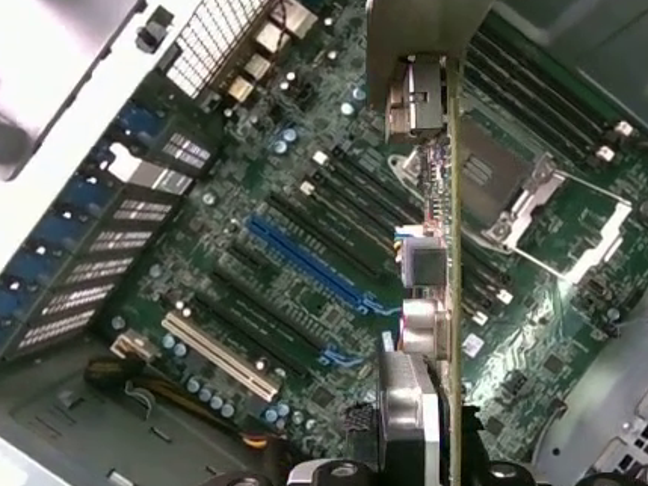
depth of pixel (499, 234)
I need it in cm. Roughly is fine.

Roughly 39 cm.

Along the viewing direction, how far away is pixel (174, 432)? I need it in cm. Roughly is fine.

It's about 36 cm away.

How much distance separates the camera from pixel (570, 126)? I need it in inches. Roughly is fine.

Pixel (570, 126) sits about 15 in away.

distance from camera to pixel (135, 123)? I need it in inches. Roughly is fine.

I'd estimate 11 in.

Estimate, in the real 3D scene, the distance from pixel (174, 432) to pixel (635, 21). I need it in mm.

Looks like 344 mm.

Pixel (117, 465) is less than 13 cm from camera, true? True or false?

false

